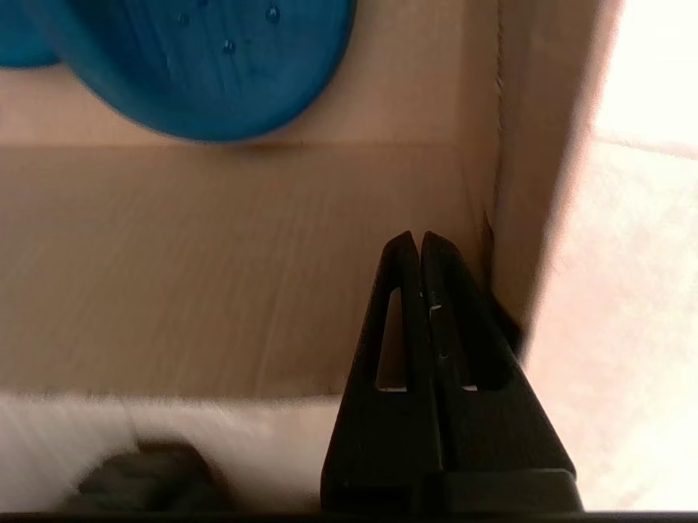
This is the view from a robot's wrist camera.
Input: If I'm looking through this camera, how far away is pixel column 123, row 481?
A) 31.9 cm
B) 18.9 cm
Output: A
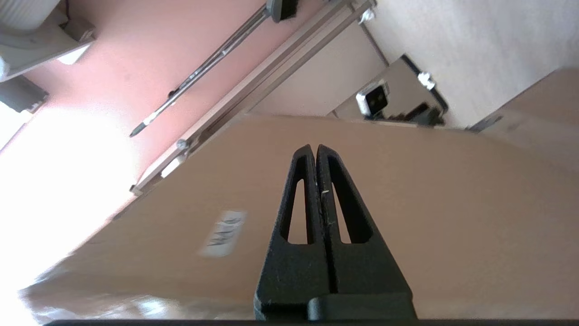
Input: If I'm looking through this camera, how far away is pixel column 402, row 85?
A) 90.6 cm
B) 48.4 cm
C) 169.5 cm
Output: A
